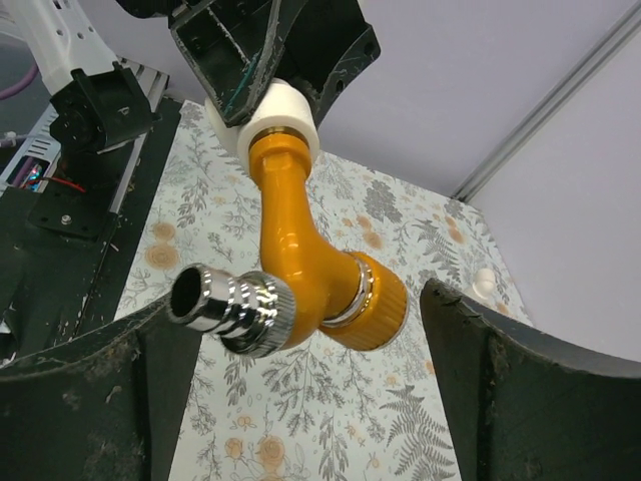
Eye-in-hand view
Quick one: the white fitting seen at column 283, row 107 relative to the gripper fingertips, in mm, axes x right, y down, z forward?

(-13, -75, 19)

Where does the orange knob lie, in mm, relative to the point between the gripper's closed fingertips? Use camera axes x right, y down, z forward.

(25, 13, 2)

